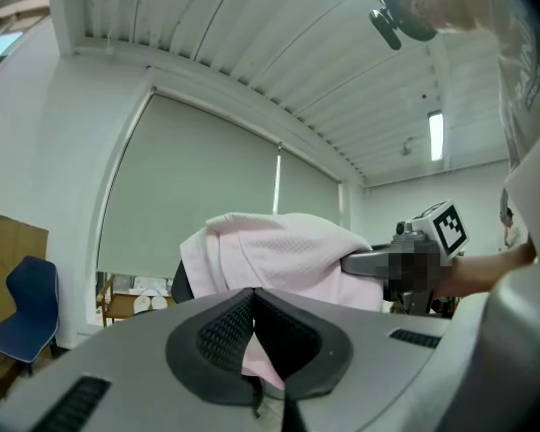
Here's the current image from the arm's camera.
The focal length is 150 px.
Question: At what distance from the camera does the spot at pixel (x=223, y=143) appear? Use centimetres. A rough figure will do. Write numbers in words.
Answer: One hundred fifty-eight centimetres.

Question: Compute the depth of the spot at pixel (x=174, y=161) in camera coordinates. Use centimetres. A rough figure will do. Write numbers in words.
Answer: One hundred twenty-four centimetres.

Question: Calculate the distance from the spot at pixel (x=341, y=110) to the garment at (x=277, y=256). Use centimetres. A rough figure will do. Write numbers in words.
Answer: Two hundred thirty-eight centimetres.

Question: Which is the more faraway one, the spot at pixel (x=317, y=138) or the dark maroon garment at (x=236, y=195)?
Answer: Not found.

